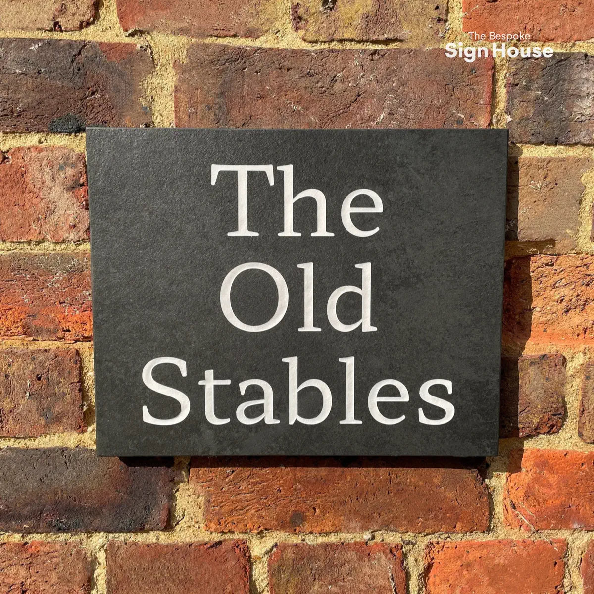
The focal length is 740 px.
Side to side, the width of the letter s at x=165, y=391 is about 30mm.
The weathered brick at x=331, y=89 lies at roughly 520mm from the camera.
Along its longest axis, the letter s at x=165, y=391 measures 48mm.
